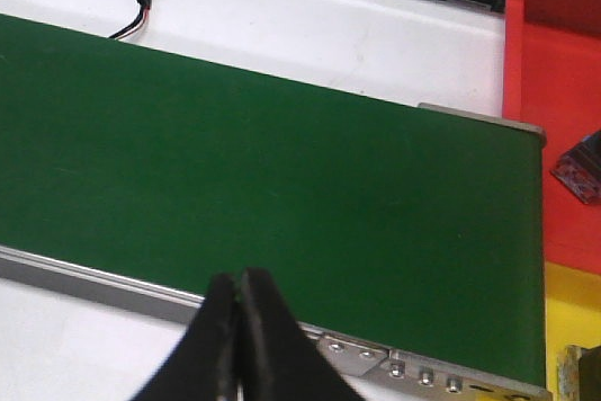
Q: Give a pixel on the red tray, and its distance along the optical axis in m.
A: 553,109, 0.431 m
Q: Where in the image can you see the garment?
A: I don't see the garment anywhere in the frame.
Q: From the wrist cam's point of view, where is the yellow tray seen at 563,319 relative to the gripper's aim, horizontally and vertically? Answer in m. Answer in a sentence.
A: The sideways and vertical offset from the gripper's axis to the yellow tray seen at 563,319 is 0.201 m to the right and 0.145 m down.
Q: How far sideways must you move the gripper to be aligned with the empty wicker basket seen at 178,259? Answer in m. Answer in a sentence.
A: I can't find the empty wicker basket in this picture.
